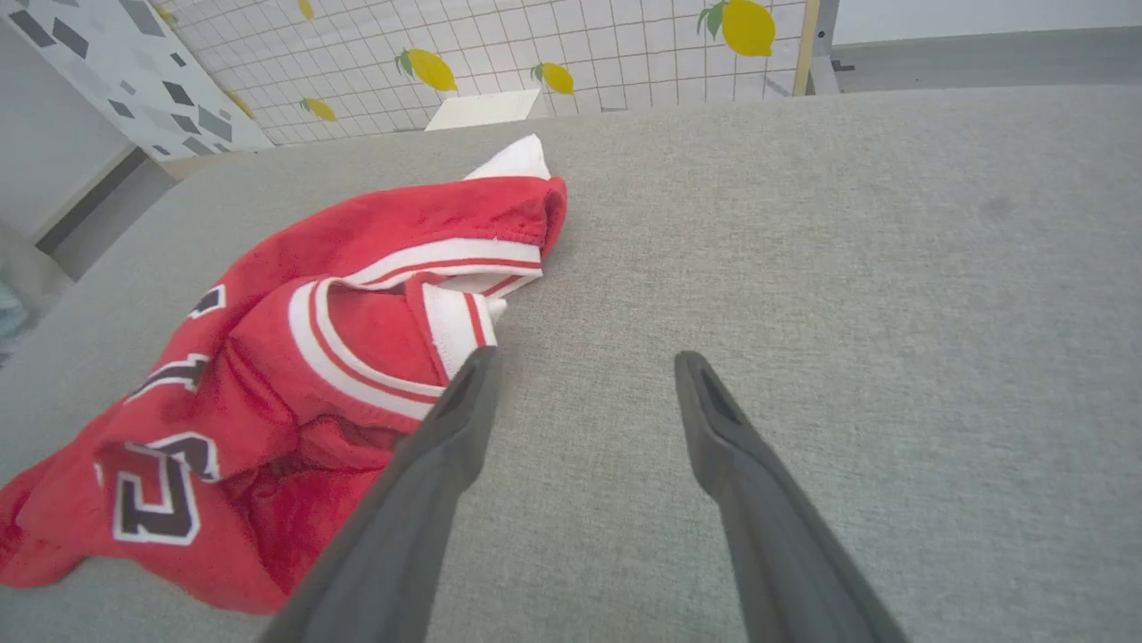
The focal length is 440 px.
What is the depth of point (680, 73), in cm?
76.3
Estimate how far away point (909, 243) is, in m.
0.21
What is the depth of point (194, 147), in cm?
121.7
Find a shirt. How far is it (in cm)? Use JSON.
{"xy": [268, 357], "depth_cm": 15.9}
